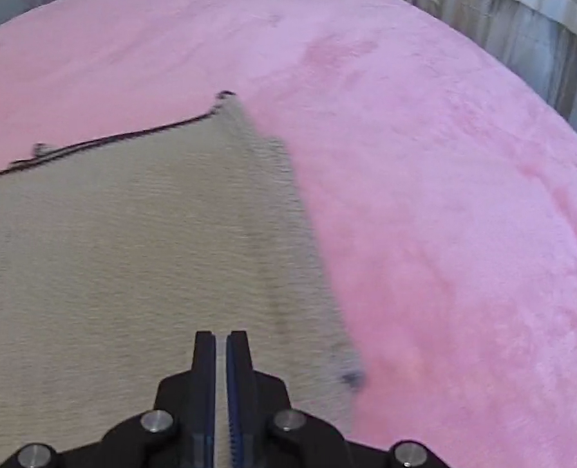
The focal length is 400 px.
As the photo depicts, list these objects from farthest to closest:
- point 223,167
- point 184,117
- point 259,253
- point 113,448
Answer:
point 184,117, point 223,167, point 259,253, point 113,448

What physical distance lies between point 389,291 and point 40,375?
0.20 m

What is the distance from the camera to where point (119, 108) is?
38.5 centimetres

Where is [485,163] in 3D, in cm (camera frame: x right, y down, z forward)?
(16.2, -5.6, 28.8)

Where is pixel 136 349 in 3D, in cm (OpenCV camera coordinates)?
(-8.0, 6.3, 19.4)

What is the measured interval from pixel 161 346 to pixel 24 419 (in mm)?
93

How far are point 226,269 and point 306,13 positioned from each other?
0.48 metres

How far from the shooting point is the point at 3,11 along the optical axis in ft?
4.57

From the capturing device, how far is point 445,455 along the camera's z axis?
0.16 m

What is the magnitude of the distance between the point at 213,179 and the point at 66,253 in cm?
11.8

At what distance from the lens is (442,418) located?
0.17m

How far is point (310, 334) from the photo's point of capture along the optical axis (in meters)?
0.19

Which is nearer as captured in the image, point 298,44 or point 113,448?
point 113,448

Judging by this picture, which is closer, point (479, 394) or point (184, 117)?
point (479, 394)

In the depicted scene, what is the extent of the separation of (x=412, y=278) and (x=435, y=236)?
0.04 metres

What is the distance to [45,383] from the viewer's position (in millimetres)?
180

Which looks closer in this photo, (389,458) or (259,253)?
(389,458)

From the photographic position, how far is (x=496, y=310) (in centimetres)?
20.5

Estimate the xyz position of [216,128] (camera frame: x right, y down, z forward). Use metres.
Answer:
(-0.058, -0.089, 0.318)

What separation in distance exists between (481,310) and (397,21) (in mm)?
447

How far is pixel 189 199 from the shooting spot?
0.27m

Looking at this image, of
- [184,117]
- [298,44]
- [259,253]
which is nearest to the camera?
[259,253]

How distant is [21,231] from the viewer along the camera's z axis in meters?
0.26
